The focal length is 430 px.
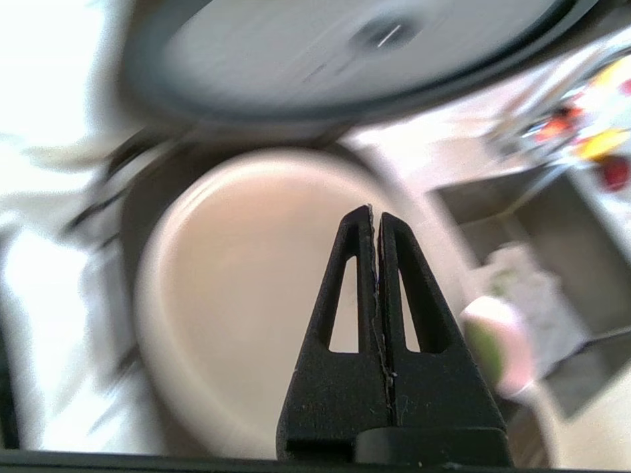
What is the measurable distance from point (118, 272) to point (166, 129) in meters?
0.106

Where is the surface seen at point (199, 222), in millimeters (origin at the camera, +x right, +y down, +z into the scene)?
(-90, -10, 339)

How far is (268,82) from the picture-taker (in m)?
0.278

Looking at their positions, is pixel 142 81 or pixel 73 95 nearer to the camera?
pixel 142 81

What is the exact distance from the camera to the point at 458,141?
86.2 centimetres

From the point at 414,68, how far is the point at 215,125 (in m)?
0.152

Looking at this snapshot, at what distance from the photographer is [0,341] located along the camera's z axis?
381 millimetres

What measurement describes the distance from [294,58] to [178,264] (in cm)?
16.3

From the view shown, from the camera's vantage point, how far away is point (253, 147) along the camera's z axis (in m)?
0.386

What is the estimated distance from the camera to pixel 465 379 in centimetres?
7.9

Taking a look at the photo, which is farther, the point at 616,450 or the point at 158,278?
the point at 616,450

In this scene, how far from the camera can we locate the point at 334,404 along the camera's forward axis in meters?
0.076

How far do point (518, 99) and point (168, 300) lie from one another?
814mm

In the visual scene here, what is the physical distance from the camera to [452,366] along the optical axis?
0.082 metres

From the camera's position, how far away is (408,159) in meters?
0.778

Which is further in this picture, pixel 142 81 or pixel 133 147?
pixel 133 147

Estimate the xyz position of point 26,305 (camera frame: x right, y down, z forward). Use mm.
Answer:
(-266, 64, 400)
